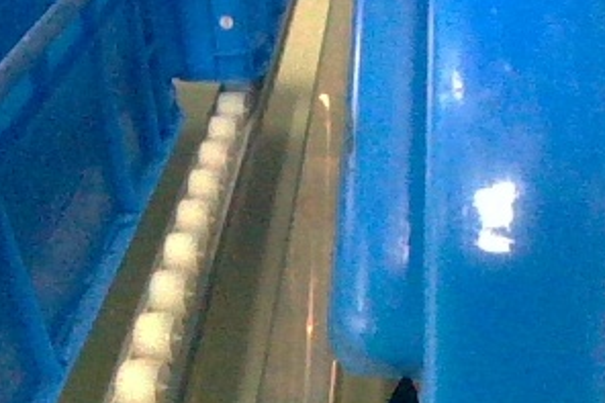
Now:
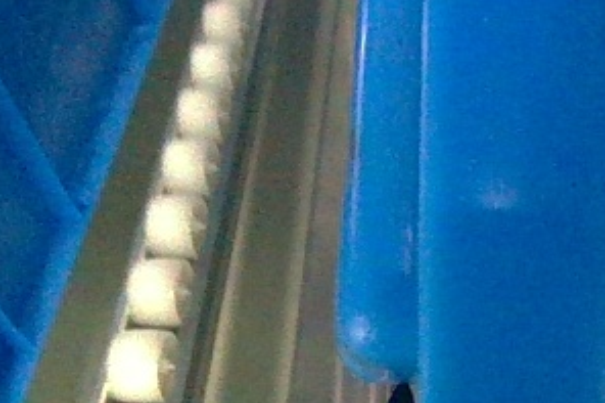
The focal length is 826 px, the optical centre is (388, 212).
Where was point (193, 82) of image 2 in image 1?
[164, 266]
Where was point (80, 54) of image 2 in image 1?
[76, 235]
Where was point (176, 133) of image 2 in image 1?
[148, 308]
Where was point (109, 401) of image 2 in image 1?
out of view
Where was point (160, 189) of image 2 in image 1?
[129, 354]
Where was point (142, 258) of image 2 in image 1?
out of view
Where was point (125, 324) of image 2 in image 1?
out of view
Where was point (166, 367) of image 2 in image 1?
out of view
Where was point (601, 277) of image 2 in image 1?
on the gripper
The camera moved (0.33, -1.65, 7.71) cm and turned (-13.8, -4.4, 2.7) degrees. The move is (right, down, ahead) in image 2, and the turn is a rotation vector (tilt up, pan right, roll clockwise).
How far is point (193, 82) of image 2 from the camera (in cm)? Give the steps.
Same point in image 1: (164, 266)
Lens distortion: small
Without the rotation = (164, 266) rotated by (13.8, 4.4, -2.7) degrees = (227, 75)
Shift in x = 227 - 193 = 34 px
Pixels from centre = 227 - 388 = -161 px
Depth = (focal length × move right - pixels from centre × move ahead) / shift = (826 × 0.33 - (-161) × 7.71) / 34 = (272.58 - (-1241.31)) / 34 = 1513.89 / 34 = 44.5 cm
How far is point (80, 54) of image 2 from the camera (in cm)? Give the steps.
Same point in image 1: (76, 235)
Lens distortion: small
Without the rotation = (76, 235) rotated by (13.8, 4.4, -2.7) degrees = (138, 49)
Shift in x = 138 - 80 = 58 px
Pixels from centre = 138 - 388 = -250 px
Depth = (focal length × move right - pixels from centre × move ahead) / shift = (826 × 0.33 - (-250) × 7.71) / 58 = (272.58 - (-1927.5)) / 58 = 2200.08 / 58 = 37.9 cm
